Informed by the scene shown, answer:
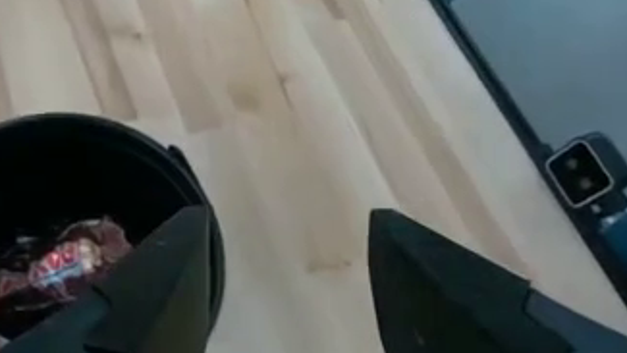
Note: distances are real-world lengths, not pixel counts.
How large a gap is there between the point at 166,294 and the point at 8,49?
42.2 cm

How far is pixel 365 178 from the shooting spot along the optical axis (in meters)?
0.48

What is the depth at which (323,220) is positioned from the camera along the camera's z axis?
0.45 metres

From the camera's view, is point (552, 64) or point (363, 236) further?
point (552, 64)

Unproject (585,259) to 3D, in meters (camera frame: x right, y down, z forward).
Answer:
(0.207, 0.063, 0.517)

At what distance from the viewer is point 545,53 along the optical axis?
200.5cm

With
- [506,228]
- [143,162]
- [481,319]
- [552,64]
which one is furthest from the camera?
[552,64]

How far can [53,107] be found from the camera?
0.42 metres

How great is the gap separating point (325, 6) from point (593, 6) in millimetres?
1950

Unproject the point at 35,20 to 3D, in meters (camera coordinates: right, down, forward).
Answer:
(-0.210, -0.118, 0.444)

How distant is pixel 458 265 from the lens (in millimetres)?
86

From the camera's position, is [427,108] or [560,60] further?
[560,60]

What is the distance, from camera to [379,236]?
10.2 cm

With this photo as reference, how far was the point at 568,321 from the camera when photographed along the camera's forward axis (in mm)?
72

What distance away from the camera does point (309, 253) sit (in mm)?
436

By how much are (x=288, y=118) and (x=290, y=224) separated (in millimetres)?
89

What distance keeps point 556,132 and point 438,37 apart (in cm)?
139.4

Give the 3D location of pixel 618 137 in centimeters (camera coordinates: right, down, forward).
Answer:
(88.0, -11.8, 193.4)

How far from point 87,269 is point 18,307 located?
1.73 inches

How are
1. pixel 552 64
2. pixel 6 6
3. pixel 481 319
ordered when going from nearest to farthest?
pixel 481 319, pixel 6 6, pixel 552 64

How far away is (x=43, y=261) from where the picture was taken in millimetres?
303

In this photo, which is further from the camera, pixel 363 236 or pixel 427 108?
pixel 427 108

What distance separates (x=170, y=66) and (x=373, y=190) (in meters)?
0.18
